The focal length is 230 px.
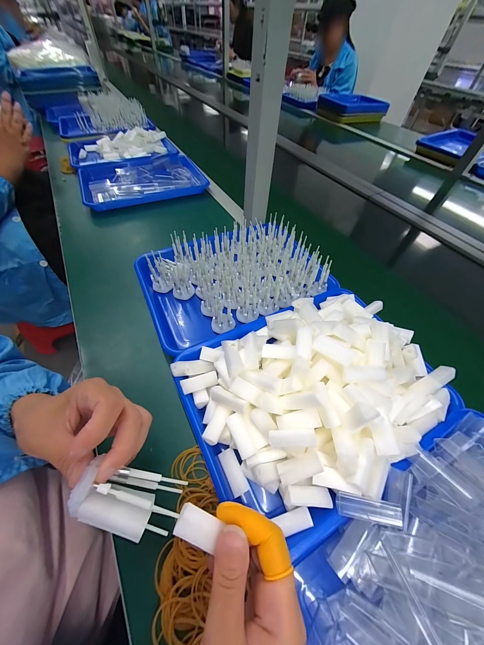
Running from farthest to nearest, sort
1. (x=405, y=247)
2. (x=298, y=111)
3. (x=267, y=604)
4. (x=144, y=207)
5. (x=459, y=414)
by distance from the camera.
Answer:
(x=298, y=111) → (x=405, y=247) → (x=144, y=207) → (x=459, y=414) → (x=267, y=604)

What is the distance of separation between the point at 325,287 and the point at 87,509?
42.3 centimetres

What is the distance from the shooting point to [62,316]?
0.967 m

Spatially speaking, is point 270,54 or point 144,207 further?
point 144,207

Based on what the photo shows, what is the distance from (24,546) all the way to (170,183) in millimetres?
777

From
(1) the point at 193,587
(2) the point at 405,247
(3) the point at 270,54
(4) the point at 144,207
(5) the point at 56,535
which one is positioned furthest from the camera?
(2) the point at 405,247

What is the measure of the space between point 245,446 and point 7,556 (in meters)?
0.206

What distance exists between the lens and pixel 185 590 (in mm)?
205

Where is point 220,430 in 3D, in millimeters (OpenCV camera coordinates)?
(-23, 120, 252)

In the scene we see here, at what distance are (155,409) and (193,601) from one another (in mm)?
188

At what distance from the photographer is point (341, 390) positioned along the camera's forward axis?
0.856ft

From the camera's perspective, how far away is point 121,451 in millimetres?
171

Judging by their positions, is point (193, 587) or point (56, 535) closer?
point (193, 587)

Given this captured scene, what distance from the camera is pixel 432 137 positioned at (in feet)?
3.611

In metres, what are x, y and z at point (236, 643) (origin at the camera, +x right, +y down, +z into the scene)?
(-0.003, 0.173, 0.123)

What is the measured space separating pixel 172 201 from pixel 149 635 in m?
0.777

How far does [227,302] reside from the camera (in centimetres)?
40.6

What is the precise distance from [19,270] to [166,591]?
38.00 inches

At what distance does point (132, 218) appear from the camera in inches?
23.92

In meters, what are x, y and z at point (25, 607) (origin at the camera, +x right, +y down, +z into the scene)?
(-0.166, 0.219, 0.175)

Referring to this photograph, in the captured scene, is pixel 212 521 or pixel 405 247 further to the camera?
pixel 405 247

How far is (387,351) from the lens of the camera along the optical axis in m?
0.264

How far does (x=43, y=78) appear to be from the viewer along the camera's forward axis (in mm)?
1229
